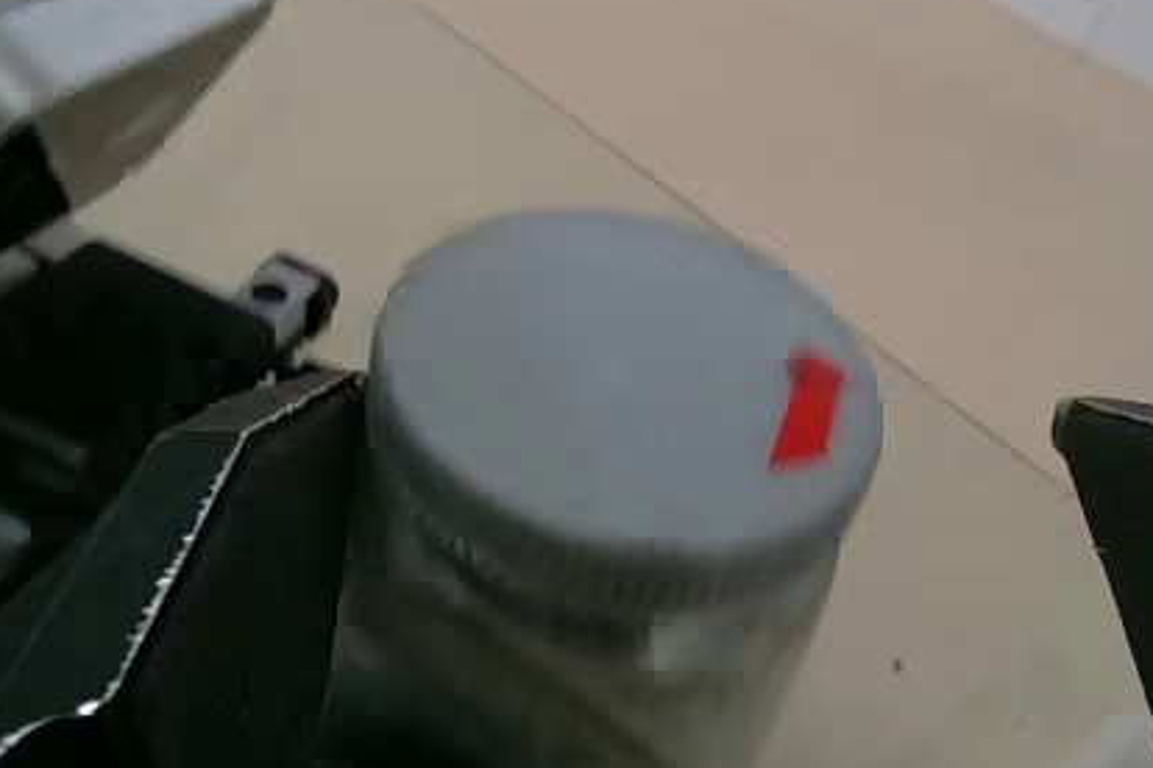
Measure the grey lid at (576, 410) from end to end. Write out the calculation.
Physical span ≈ 4.5 cm
Edge pixels: (371, 410), (878, 410)
Span in pixels = 878 - 371 = 507 px
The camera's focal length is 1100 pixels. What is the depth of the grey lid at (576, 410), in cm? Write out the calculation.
Depth = focal length * physical span / span in pixels = 1100 * 4.5 / 507 = 9.8 cm
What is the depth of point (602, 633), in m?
0.089
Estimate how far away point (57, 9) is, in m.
0.103
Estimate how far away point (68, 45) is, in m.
0.102
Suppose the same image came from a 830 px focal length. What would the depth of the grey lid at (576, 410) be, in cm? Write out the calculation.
Depth = focal length * physical span / span in pixels = 830 * 4.5 / 507 = 7.4 cm
